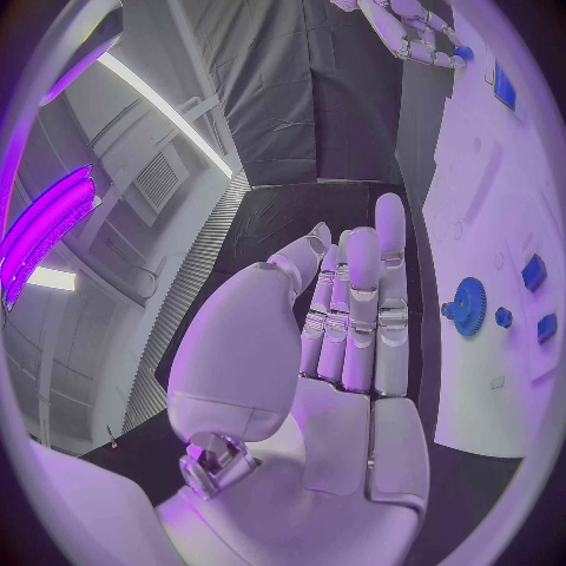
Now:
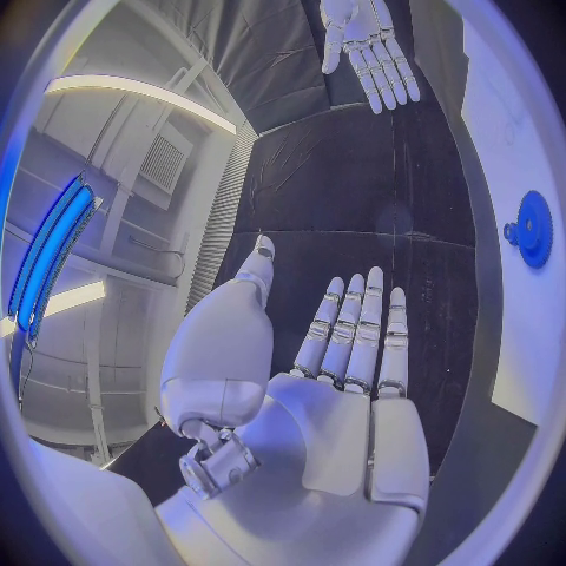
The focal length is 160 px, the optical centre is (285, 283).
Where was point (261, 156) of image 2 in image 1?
[249, 207]
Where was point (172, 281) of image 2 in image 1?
[141, 300]
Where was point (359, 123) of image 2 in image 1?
[340, 199]
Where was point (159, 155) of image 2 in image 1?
[157, 171]
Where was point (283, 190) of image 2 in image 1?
[264, 245]
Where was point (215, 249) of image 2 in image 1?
[191, 281]
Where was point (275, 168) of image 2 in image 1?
[260, 222]
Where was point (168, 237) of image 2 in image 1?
[145, 254]
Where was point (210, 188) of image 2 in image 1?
[196, 221]
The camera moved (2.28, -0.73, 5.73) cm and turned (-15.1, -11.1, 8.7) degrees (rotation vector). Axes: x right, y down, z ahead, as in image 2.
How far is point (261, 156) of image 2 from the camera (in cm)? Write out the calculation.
Same point in image 1: (249, 207)
Lens distortion: too large to triangulate
Estimated depth ~ 113.6 cm
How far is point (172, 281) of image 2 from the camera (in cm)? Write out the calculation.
Same point in image 1: (141, 300)
Lens distortion: too large to triangulate
Estimated depth ~ 165.1 cm
